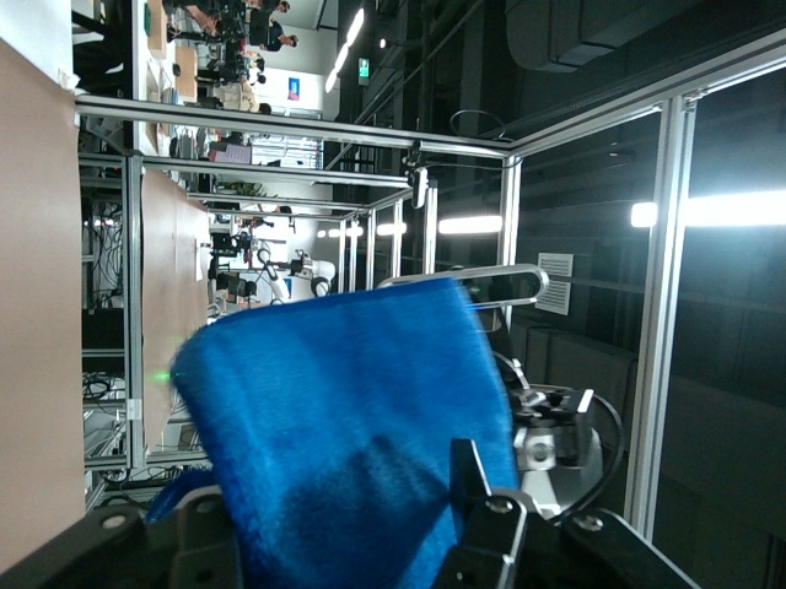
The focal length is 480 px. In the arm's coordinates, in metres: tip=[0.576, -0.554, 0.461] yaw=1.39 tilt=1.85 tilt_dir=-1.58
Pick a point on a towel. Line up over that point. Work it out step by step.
Towel: at (357, 428)
Where the gripper would land: left of the image
Error right in the image ≈ 0.021 m
Error up in the image ≈ -0.022 m
Image right, in the arm's axes = (cos(yaw), sin(yaw)) = (cos(1.39), sin(1.39)) = (0.180, 0.984)
Image up, in the arm's axes = (-sin(yaw), cos(yaw)) = (-0.984, 0.180)
Move = error right × image right + error up × image up = 0.021 × (0.180, 0.984) + (-0.022) × (-0.984, 0.180) = (0.025, 0.017) m
Goal = tip + move = (0.576, -0.554) + (0.025, 0.017) = (0.601, -0.537) m
Distance to move = √(0.025² + 0.017²) = 0.030 m
Already lined up (within 0.02 m)? 0.030 ≥ 0.02, so no
